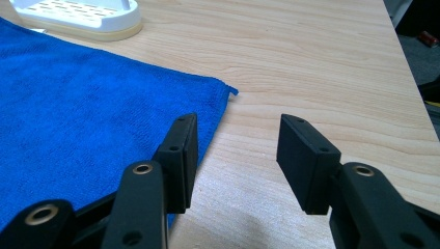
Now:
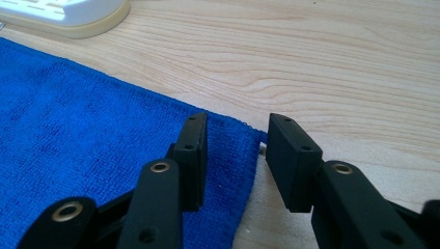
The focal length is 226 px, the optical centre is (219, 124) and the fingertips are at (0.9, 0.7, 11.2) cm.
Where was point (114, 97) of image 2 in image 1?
[136, 71]
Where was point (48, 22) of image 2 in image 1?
[85, 28]
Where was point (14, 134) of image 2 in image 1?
[66, 89]
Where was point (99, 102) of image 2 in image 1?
[125, 74]
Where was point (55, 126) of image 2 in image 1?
[96, 85]
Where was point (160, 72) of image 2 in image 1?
[166, 61]
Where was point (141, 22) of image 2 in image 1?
[151, 34]
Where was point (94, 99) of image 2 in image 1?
[122, 72]
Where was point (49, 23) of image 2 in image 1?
[85, 29]
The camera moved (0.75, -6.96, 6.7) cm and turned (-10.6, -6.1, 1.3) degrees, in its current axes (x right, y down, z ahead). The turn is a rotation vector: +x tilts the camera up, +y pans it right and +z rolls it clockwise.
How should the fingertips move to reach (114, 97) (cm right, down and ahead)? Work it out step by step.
Same point in image 1: (136, 71)
Lens distortion: small
Corrected for the turn = (136, 71) rotated by (10.6, 6.1, -1.3) degrees = (157, 29)
Parallax in y = 29 - 97 = -68 px
Pixels from centre = 29 - 124 = -95 px
Depth = (focal length · move down - pixels from centre · move ahead) / parallax = (226 · (-6.96) - (-95) · 6.7) / (-68) = (-1572.96 - (-636.5)) / (-68) = -936.46 / (-68) = 13.8 cm
Right of the camera = (x - centre x) · depth / focal length = (114 - 219) · 13.8 / 226 = -6.4 cm
Down from the camera = (y - centre y) · depth / focal length = (97 - 124) · 13.8 / 226 = -1.6 cm
From the fingertips = (right, down, depth) - fingertips = (-6.4, -1.6, 13.8) - (0.9, 0.7, 11.2) = (-7.3, -2.3, 2.6) cm
Between the fingers? no
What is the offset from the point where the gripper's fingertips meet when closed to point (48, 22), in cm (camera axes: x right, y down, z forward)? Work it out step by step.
Same point in image 1: (85, 28)
Lens distortion: small
Corrected for the turn = (85, 28) rotated by (10.6, 6.1, -1.3) degrees = (102, -15)
Parallax in x = 102 - 48 = 54 px
Pixels from centre = 102 - 219 = -117 px
Depth = (focal length · move right - pixels from centre · move ahead) / parallax = (226 · 0.75 - (-117) · 6.7) / 54 = (169.5 - (-783.9)) / 54 = 953.4 / 54 = 17.7 cm
Right of the camera ≈ -13.5 cm
Down from the camera ≈ -8.1 cm
From the fingertips = (right, down, depth) - fingertips = (-13.5, -8.1, 17.7) - (0.9, 0.7, 11.2) = (-14.4, -8.8, 6.5) cm
Between the fingers? no
